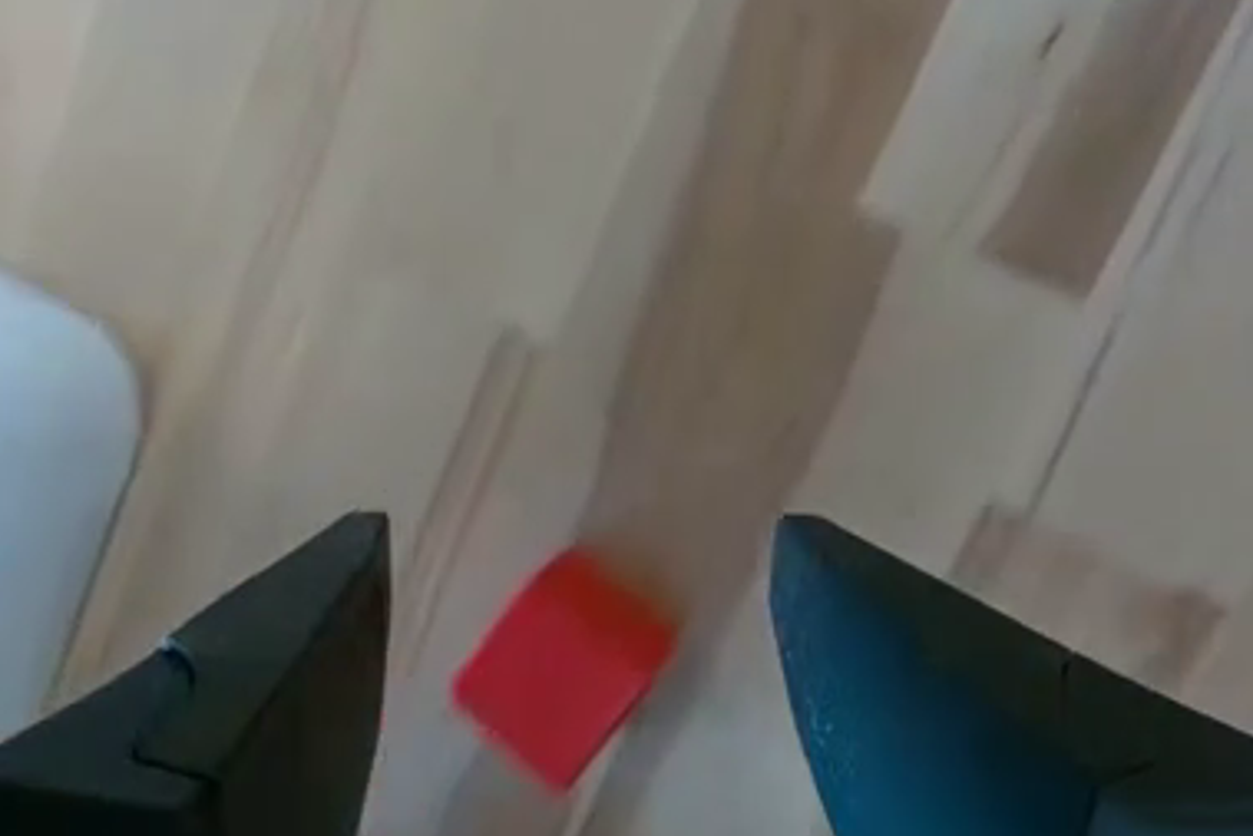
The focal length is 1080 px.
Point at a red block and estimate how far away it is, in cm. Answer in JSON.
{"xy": [560, 669], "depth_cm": 20.1}
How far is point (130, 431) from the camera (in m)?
0.256
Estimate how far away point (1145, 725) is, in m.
0.066
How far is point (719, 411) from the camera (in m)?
0.215
